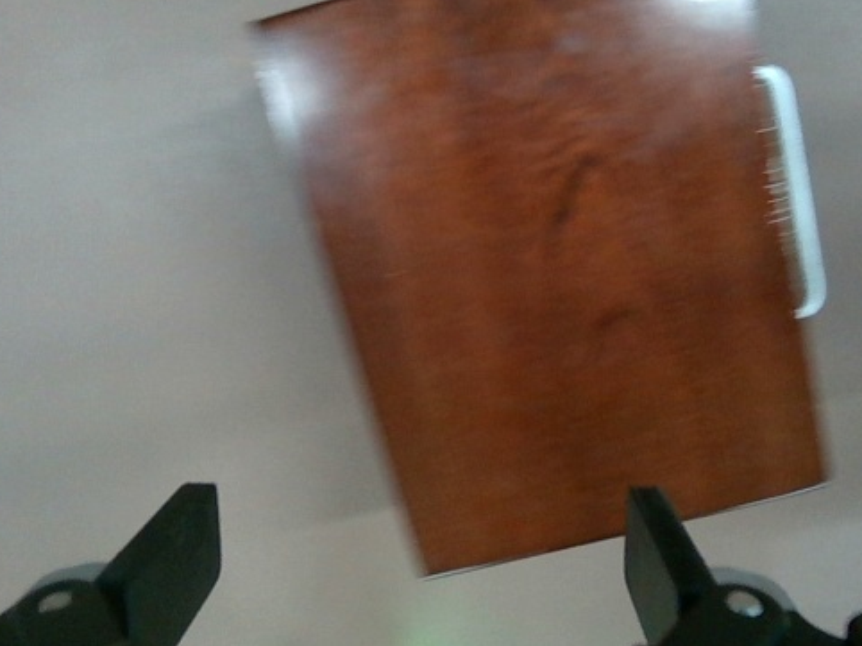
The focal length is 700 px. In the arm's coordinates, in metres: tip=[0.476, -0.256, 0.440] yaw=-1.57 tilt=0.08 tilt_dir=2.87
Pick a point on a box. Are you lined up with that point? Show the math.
Box: pixel (567, 237)
Where the gripper would land: (455, 302)
Gap right in the image: about 0.063 m
Gap up in the image: about 0.037 m
Image right, in the arm's axes = (cos(yaw), sin(yaw)) = (cos(-1.57), sin(-1.57)) = (0.001, -1.000)
Image up, in the arm's axes = (-sin(yaw), cos(yaw)) = (1.000, 0.001)
Move = gap right * image right + gap up * image up = 0.063 * (0.001, -1.000) + 0.037 * (1.000, 0.001) = (0.037, -0.063) m
Goal = tip + move = (0.476, -0.256) + (0.037, -0.063) = (0.513, -0.319) m
Distance to move = sqrt(0.037^2 + (-0.063)^2) = 0.073 m
Lined up (within 0.02 m)? 0.073 >= 0.02, so no
